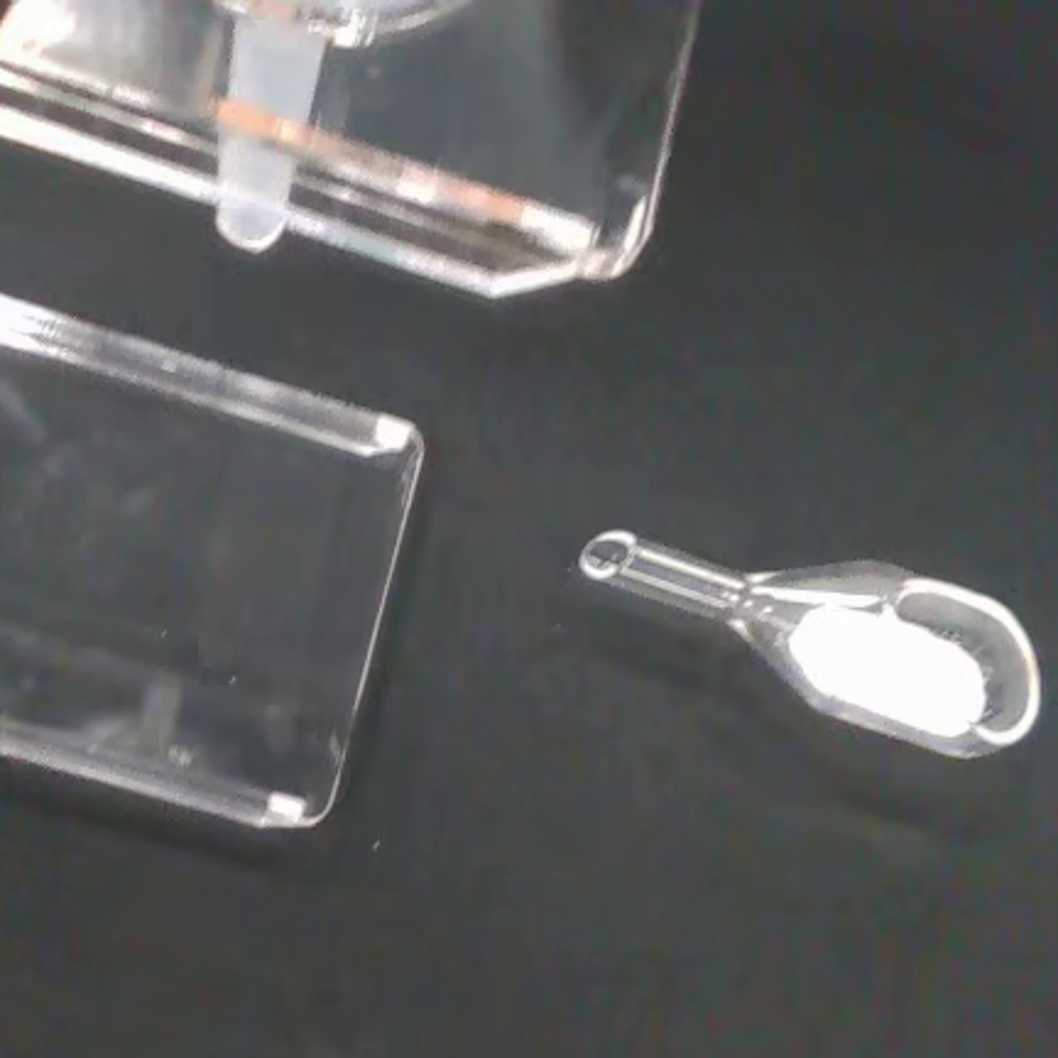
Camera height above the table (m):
0.296
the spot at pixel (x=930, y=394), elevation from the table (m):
0.000
